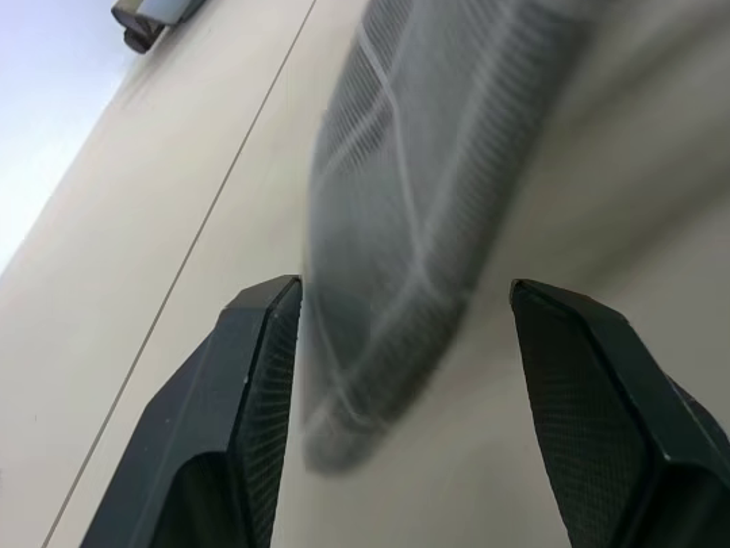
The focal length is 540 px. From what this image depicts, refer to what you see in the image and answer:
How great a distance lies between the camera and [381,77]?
0.365 feet

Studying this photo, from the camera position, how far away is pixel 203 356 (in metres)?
0.07

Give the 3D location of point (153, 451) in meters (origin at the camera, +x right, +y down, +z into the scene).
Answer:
(-0.023, 0.020, 0.059)

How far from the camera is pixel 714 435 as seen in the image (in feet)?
0.20

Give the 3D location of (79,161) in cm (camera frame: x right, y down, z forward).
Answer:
(-34.3, -13.5, 63.7)

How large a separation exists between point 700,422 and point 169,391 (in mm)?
63

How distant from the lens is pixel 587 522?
71 millimetres

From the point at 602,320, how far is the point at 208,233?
220 mm

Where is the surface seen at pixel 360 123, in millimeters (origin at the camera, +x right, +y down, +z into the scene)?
(-1, -32, 112)

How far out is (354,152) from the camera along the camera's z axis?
0.359ft

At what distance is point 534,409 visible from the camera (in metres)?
0.09

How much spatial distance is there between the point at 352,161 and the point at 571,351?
0.06 metres

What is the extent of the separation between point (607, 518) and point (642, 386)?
0.059 ft

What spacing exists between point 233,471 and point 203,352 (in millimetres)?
17

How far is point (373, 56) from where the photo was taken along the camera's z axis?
11.6 cm

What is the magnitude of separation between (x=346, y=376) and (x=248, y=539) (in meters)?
0.03

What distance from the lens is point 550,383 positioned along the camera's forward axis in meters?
0.08

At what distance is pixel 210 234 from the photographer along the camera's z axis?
26.1 centimetres
